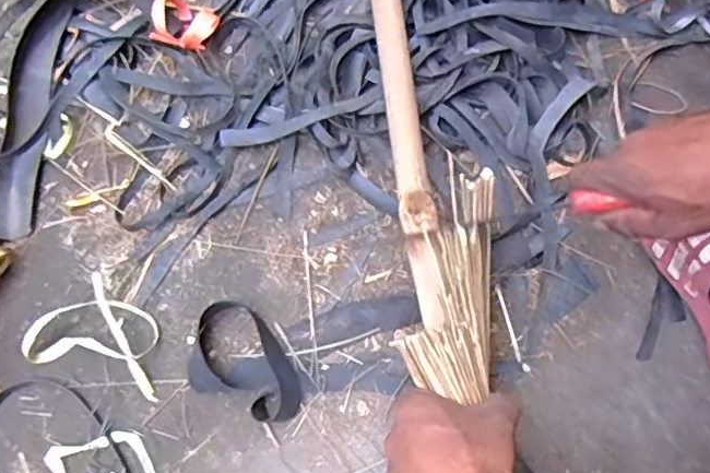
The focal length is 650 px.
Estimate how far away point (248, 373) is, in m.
0.562
